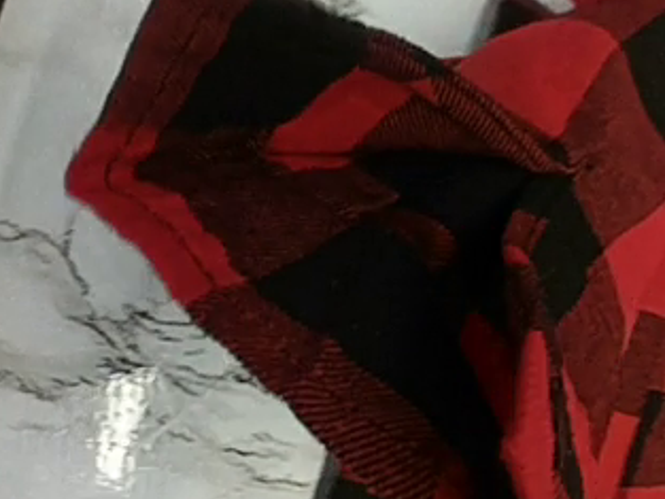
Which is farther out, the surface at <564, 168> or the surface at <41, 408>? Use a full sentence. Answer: In terms of distance to the camera, between the surface at <564, 168> and the surface at <41, 408> the larger belongs to the surface at <41, 408>.
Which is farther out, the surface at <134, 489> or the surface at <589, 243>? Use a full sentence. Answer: In terms of distance to the camera, between the surface at <134, 489> and the surface at <589, 243> the larger belongs to the surface at <134, 489>.
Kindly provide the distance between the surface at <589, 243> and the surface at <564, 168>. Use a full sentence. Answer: The actual distance between the surface at <589, 243> and the surface at <564, 168> is close to 1.7 centimetres.
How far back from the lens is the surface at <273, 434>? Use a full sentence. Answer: The distance from the camera to the surface at <273, 434> comes out to 20.9 centimetres.
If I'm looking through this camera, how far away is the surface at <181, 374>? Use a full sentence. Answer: The image puts the surface at <181, 374> at a depth of 19.7 centimetres.
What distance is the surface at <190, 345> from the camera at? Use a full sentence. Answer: The image puts the surface at <190, 345> at a depth of 19.7 centimetres.
